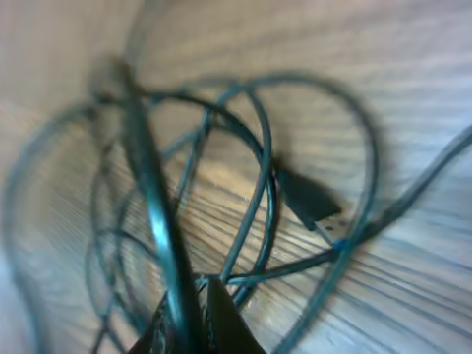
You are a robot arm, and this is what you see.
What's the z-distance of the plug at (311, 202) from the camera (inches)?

6.0 inches

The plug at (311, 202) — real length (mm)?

46 millimeters

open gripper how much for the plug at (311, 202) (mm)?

20 millimeters

